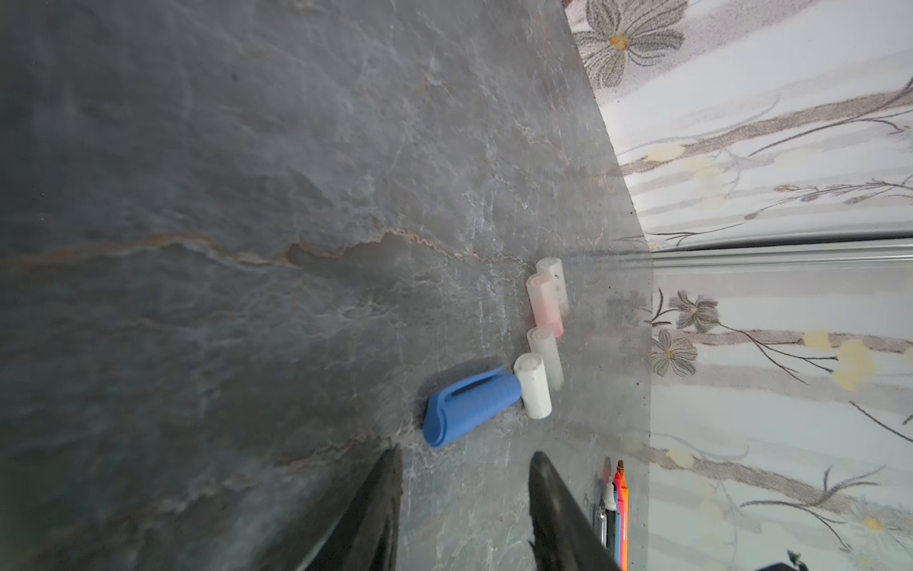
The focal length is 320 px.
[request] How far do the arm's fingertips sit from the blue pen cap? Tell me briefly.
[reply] Something like 3.4 centimetres.
